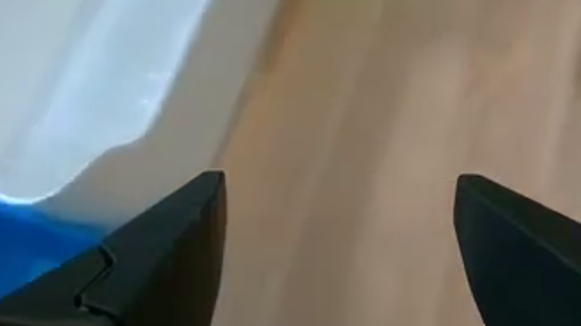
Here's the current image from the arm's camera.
Find which of the point at x=553, y=215 and the point at x=502, y=80 lies farther from the camera.

the point at x=502, y=80

camera to the point at x=351, y=96 longer than camera to the point at x=92, y=62? (yes/no)

no

Would the point at x=404, y=312 be farther from the viewpoint than the point at x=126, y=263? (yes/no)

yes

Camera distance of the point at x=374, y=57?

27.2 centimetres

